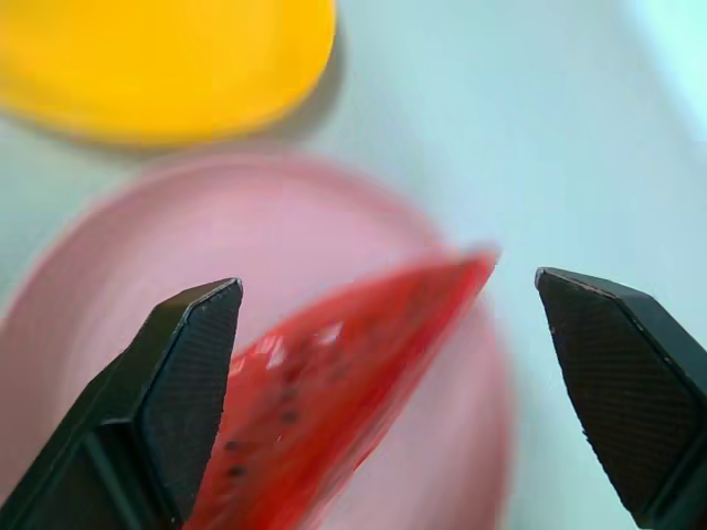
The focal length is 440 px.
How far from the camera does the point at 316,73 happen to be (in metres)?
0.223

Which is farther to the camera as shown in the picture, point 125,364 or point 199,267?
point 199,267

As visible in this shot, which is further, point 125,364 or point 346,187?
point 346,187

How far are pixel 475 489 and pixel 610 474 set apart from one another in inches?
4.75

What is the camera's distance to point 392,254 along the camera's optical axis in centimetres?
20.8

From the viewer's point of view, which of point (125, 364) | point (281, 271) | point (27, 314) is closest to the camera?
point (125, 364)

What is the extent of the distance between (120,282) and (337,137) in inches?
5.02

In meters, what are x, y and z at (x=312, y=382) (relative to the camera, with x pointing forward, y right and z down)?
(0.153, -0.013, 0.041)

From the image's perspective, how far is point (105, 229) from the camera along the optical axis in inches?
6.18

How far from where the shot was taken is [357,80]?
249 millimetres

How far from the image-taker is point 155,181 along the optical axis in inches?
6.58

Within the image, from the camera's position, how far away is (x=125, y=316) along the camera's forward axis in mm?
148

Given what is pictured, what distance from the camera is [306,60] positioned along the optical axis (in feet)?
0.745

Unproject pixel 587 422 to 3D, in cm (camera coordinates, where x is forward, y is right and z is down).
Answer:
(8.3, 4.6, 3.0)

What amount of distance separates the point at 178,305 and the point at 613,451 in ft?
0.264

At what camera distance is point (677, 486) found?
6.2cm

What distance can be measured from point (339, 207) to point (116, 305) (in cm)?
10.3

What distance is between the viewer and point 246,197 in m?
0.184

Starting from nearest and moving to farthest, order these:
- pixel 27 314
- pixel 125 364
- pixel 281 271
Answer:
pixel 125 364, pixel 27 314, pixel 281 271

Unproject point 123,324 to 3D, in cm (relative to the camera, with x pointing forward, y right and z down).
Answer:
(14.7, -7.6, 2.0)

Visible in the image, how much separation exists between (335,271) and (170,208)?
2.87 inches

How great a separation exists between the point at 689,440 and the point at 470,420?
14.2 centimetres

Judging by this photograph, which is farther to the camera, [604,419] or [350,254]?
[350,254]
